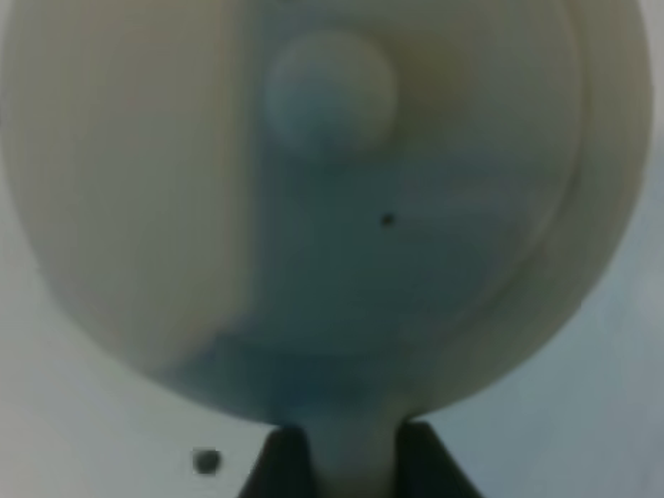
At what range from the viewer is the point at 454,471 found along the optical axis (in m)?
0.099

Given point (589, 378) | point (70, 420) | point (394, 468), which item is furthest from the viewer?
point (589, 378)

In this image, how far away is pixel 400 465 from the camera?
0.338 feet

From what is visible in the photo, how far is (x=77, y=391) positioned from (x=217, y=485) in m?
0.043

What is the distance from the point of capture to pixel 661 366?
26.1 cm

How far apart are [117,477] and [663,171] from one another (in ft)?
0.585

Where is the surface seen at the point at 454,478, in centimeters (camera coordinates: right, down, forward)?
(1.4, 2.6, 9.9)

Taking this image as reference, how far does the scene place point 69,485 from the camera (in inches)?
8.48

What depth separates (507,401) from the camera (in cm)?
24.8

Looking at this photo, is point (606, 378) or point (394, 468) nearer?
point (394, 468)

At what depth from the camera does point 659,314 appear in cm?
26.1

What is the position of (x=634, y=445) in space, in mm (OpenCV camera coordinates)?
(88, 57, 257)

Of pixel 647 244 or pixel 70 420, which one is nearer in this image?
pixel 70 420

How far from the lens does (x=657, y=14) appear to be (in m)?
0.265

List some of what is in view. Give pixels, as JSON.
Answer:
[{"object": "teapot", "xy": [320, 146]}]

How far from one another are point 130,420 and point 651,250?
0.516ft

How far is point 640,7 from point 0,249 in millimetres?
192

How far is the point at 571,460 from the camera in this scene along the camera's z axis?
0.826ft
